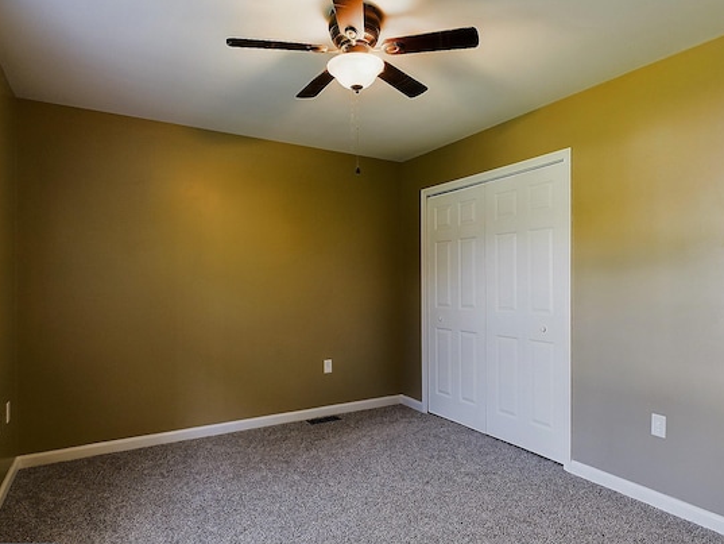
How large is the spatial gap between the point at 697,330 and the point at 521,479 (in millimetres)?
1312

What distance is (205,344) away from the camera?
379 centimetres

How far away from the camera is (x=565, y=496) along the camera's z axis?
2658 millimetres

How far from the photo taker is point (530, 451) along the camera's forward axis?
3.30 metres

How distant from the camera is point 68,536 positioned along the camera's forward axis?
2.37 metres

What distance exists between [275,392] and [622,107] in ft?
10.6

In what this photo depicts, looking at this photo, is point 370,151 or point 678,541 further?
point 370,151

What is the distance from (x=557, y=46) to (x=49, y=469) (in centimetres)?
388

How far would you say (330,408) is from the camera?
4.29m

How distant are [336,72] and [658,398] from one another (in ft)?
7.54

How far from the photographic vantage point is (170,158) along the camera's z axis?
12.0 feet

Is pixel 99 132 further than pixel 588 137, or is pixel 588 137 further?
pixel 99 132

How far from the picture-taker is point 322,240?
14.0 feet

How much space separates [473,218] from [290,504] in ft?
7.83

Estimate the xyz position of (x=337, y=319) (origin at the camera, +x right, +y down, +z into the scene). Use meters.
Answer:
(-0.21, 0.42, 4.35)

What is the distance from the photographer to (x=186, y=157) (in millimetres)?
3702

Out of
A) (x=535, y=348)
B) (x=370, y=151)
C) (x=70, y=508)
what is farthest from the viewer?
(x=370, y=151)

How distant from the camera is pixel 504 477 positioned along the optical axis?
2.92 meters

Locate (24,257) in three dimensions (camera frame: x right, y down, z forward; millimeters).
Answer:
(-2175, -101, 3245)

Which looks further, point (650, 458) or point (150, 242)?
point (150, 242)

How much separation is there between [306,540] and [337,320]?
87.6 inches

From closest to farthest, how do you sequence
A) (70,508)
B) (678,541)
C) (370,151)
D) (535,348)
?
(678,541) → (70,508) → (535,348) → (370,151)

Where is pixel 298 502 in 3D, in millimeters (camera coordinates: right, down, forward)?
(-333, 1225, 2645)
